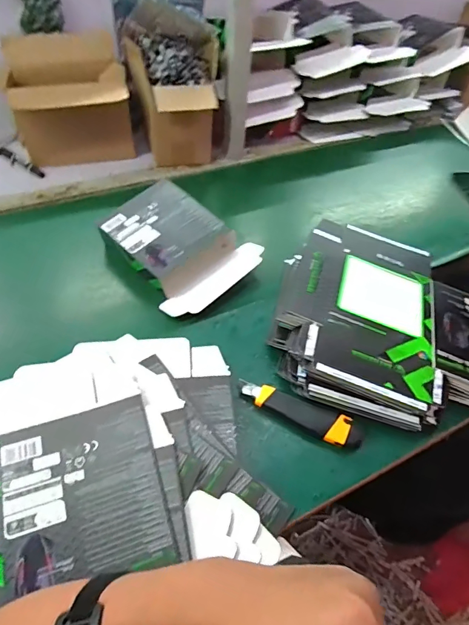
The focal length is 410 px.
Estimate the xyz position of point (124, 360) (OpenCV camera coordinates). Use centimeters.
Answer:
(-14.1, 6.1, 52.6)

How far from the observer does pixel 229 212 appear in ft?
3.264

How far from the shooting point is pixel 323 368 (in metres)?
0.519

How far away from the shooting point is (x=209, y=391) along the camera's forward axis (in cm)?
52.1

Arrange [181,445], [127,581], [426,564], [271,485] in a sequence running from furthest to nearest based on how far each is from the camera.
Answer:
[426,564] > [271,485] > [181,445] > [127,581]

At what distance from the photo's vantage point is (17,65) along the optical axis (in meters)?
0.874

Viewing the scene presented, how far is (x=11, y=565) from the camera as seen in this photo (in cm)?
38.0

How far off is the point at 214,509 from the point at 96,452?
0.459ft

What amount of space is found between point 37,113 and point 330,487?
0.924 metres

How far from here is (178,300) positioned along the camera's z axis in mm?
644

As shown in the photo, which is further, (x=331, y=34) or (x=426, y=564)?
(x=426, y=564)

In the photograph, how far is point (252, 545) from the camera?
0.407m

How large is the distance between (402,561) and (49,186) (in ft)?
4.259

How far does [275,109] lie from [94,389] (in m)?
0.798

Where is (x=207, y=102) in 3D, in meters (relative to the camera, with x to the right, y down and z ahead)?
(-0.056, -0.434, 0.845)

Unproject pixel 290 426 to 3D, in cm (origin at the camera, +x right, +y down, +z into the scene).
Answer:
(7.4, 15.0, 53.9)

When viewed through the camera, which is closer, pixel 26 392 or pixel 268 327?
pixel 26 392

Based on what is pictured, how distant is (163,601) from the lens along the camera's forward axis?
0.252m

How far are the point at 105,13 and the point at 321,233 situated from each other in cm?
71.9

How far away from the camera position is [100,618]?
25.7 cm

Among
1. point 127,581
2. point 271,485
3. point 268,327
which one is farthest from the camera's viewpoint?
point 268,327

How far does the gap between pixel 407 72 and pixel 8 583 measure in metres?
1.344

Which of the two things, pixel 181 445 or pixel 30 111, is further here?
pixel 30 111
